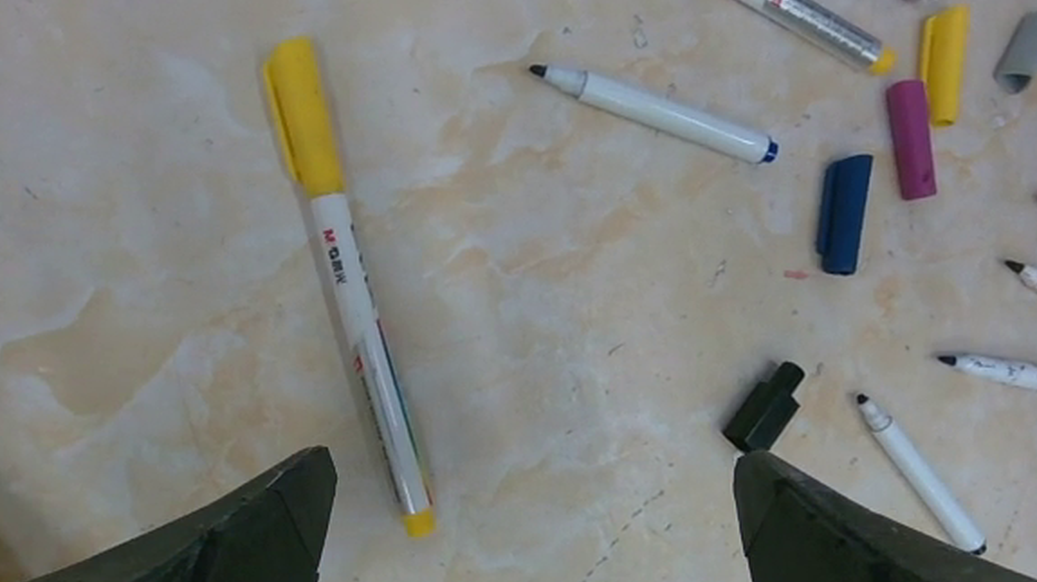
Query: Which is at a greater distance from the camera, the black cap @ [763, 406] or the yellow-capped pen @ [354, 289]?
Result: the black cap
